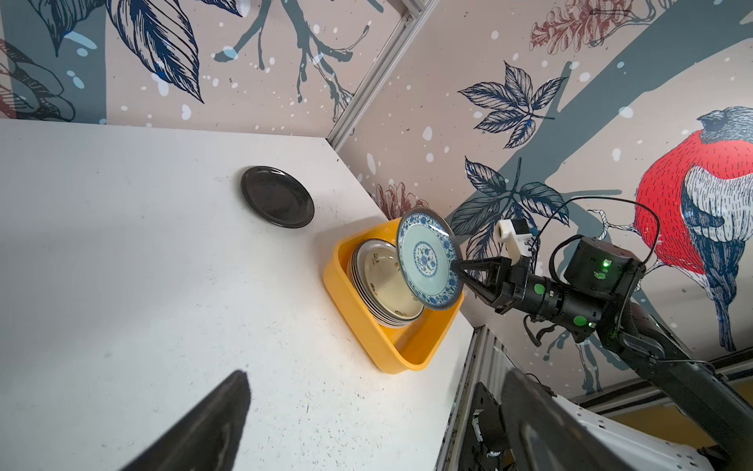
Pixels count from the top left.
### Moving forward 700 mm along where it's aimed, does the hand stay short of the blue-flowered plate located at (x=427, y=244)?
no

### Horizontal alignment with the blue-flowered plate requires moving which way, left or right?
right

